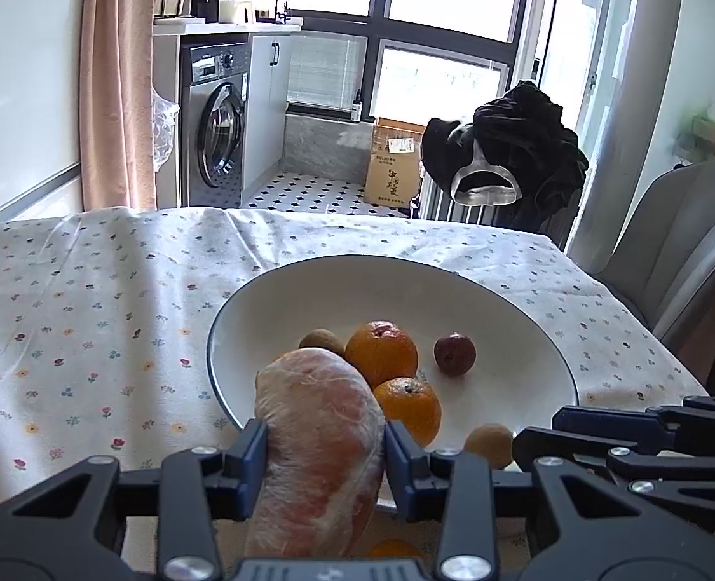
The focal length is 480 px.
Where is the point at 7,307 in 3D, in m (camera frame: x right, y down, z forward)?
(-0.259, 0.009, 0.281)

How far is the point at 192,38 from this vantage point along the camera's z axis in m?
1.374

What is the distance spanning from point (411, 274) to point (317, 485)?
231 millimetres

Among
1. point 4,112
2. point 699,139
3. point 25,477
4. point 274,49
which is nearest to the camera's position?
point 25,477

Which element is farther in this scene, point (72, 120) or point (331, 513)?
point (72, 120)

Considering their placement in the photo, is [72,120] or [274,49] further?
[274,49]

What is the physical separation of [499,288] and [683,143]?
43.52 inches

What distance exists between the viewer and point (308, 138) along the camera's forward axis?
9.022 ft

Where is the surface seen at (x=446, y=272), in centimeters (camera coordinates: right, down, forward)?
(6.4, -1.3, 33.4)

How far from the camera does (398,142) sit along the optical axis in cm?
236.2

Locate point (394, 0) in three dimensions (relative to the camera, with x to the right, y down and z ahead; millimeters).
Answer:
(233, -1654, 2323)

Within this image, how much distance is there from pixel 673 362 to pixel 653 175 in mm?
998

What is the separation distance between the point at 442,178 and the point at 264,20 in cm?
167.7

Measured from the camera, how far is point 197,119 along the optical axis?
60.97 inches

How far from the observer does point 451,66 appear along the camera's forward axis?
8.264ft

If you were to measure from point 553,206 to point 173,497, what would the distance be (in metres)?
1.190

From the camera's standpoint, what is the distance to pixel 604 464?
0.453 feet

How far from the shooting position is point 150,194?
1.236m

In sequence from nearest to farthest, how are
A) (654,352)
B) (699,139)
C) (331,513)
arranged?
(331,513), (654,352), (699,139)

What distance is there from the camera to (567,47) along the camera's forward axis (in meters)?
1.692

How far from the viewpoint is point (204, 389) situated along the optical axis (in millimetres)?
254

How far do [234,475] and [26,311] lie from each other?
0.279 m

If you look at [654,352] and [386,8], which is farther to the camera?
[386,8]
